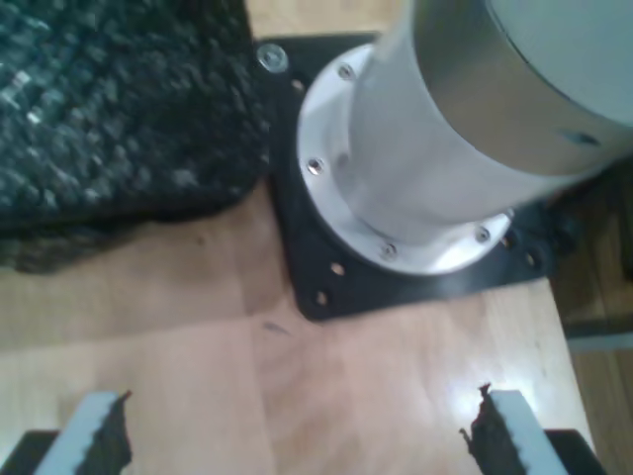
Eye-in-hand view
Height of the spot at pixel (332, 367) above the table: 0 cm
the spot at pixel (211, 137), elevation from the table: 9 cm
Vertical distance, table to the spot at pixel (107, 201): 9 cm
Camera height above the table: 28 cm
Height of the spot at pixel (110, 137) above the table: 9 cm
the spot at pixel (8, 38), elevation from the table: 9 cm
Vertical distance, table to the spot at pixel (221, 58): 9 cm
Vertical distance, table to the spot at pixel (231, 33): 9 cm
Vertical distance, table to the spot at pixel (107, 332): 0 cm
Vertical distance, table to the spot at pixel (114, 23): 9 cm
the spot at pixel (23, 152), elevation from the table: 9 cm
